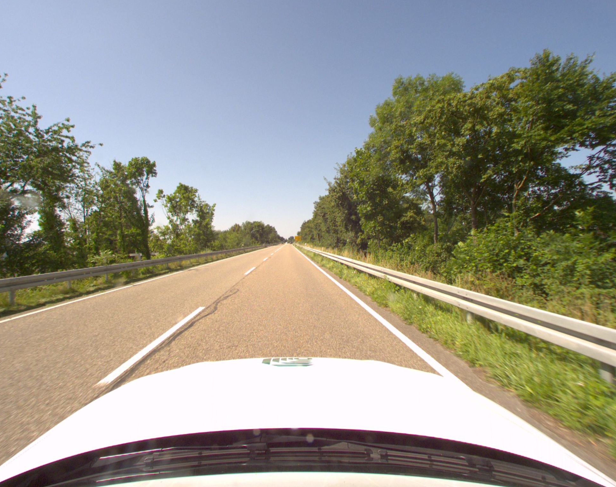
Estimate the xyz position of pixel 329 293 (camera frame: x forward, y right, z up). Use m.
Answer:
(9.09, 0.58, -1.45)

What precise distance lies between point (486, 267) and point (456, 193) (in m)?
6.42

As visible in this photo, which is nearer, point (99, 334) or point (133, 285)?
point (99, 334)

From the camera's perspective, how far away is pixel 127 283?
37.8 feet

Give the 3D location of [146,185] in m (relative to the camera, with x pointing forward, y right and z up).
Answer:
(32.97, -18.03, 6.38)

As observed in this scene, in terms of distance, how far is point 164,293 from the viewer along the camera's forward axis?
9.41 meters

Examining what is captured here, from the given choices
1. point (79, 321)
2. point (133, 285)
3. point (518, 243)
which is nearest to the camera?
point (79, 321)

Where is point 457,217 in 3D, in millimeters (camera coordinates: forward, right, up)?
(16193, 7433, 1293)

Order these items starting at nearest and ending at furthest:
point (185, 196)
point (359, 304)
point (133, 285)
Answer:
point (359, 304), point (133, 285), point (185, 196)

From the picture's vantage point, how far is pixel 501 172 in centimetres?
1240

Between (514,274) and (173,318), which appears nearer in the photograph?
(173,318)

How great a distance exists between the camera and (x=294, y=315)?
6509 millimetres

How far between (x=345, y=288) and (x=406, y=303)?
3910mm

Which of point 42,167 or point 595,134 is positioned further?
point 42,167

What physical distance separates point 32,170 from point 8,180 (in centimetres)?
105

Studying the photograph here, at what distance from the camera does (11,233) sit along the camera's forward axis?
12.9 meters

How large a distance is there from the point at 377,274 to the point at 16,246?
1633 cm

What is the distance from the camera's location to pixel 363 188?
825 inches

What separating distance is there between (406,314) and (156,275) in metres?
12.5

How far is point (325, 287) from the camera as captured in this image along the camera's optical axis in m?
10.4

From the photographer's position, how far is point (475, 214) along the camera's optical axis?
15.6 meters

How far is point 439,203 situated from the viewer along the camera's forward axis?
14.8m

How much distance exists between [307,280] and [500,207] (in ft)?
29.6
